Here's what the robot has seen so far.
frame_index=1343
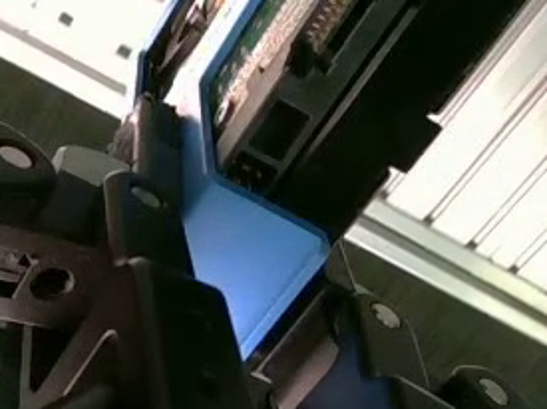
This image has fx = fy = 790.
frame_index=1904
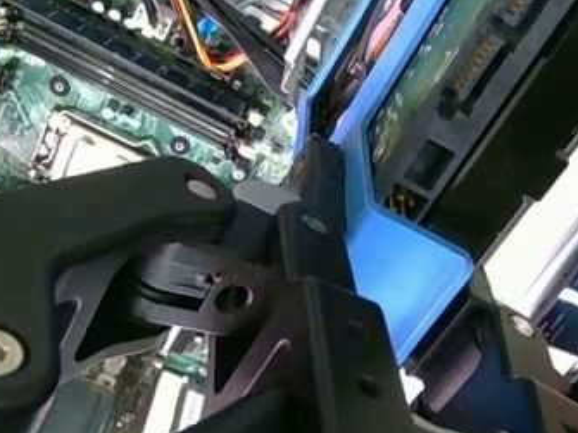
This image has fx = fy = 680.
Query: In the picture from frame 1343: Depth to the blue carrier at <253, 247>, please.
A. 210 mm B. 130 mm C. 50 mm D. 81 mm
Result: B
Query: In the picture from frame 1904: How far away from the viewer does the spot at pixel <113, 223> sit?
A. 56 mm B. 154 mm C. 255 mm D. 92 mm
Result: D
